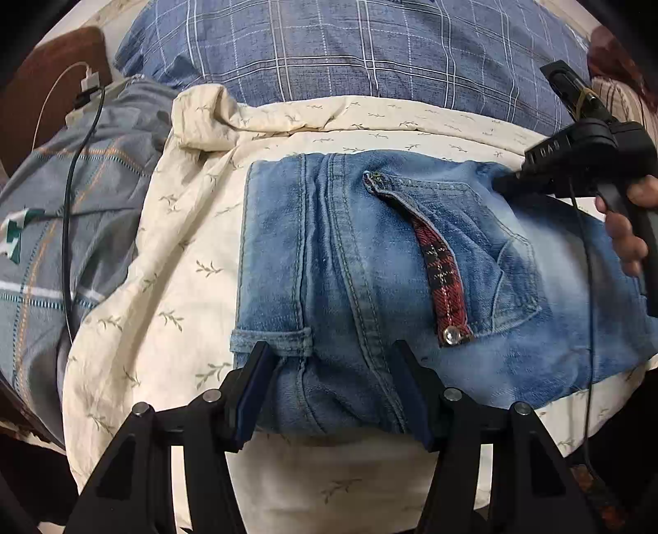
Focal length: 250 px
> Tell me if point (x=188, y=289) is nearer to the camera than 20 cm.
yes
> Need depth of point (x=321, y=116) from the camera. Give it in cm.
29.7 cm, roughly.
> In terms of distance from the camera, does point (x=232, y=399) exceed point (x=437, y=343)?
no
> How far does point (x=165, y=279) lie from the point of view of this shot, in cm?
Somewhere near 16.7 cm.
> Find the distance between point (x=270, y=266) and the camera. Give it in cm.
Point (x=270, y=266) sits about 12.4 cm away.
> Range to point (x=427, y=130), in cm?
Roughly 27.8 cm.
